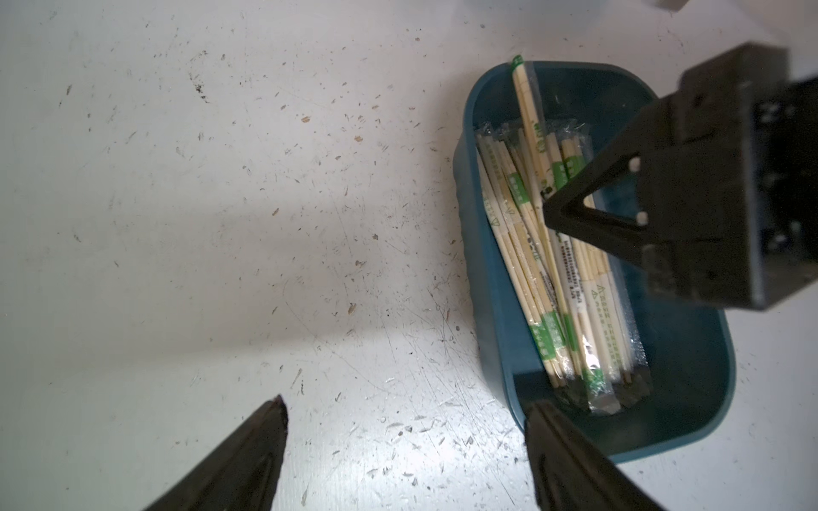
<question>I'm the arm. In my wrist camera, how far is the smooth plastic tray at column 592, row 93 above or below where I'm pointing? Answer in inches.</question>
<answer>Nudge it 3.6 inches up.</answer>
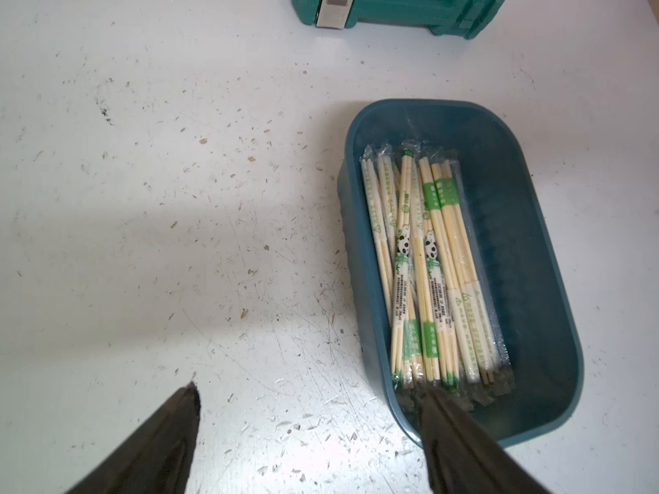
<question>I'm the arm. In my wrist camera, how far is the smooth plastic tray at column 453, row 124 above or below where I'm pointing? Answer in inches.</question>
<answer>Nudge it 2.6 inches up.</answer>
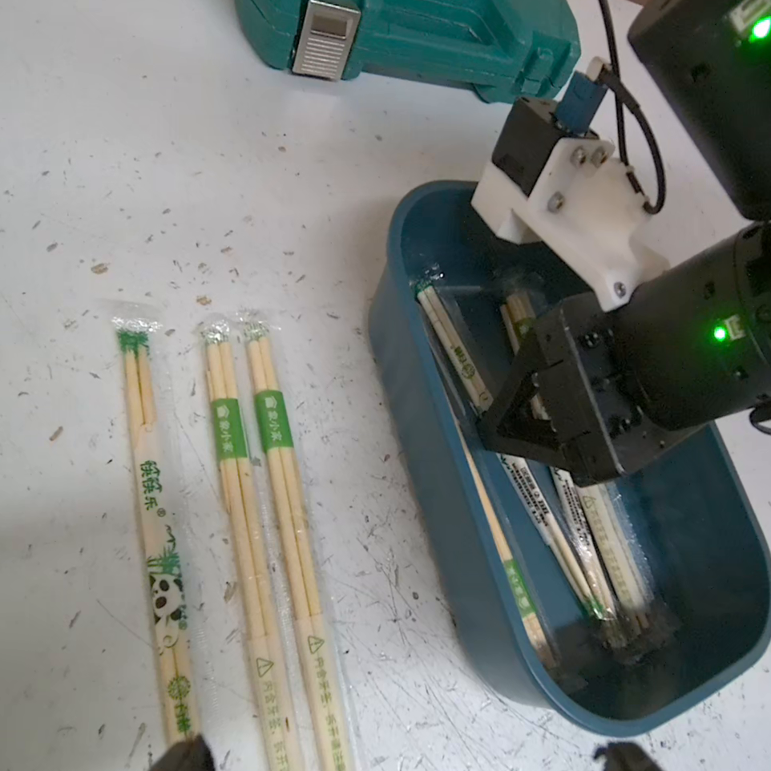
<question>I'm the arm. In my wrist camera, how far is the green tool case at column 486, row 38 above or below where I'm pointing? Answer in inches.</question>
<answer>Nudge it 6.7 inches up.</answer>
